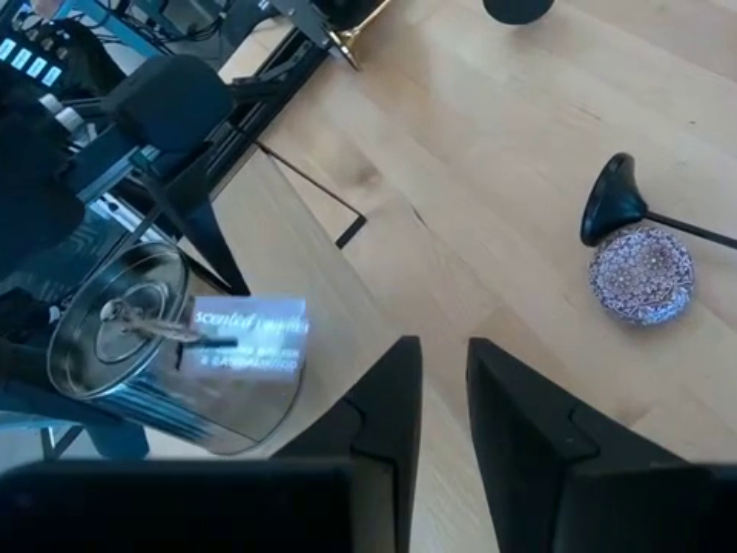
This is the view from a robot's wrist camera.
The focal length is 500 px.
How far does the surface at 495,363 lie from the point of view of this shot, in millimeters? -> approximately 89 millimeters
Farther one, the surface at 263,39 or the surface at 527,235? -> the surface at 263,39
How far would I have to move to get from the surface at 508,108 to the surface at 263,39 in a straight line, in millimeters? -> approximately 439 millimeters
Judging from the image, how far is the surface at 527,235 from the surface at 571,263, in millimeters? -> approximately 45 millimeters
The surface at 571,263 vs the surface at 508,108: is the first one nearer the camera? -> yes
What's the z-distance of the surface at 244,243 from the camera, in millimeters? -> approximately 373 millimeters
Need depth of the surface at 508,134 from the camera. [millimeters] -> approximately 445 millimeters
